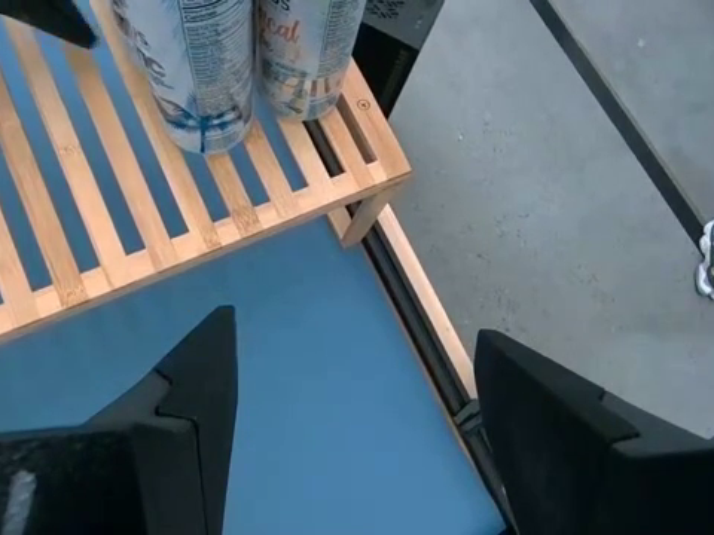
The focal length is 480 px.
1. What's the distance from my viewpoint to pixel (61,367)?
roughly 40.1 centimetres
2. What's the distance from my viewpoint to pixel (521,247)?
roughly 146.1 centimetres
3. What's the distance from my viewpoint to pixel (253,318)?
roughly 44.3 centimetres
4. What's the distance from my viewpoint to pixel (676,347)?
roughly 147.4 centimetres
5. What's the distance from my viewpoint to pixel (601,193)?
roughly 157.5 centimetres
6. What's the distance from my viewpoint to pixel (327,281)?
roughly 46.6 centimetres
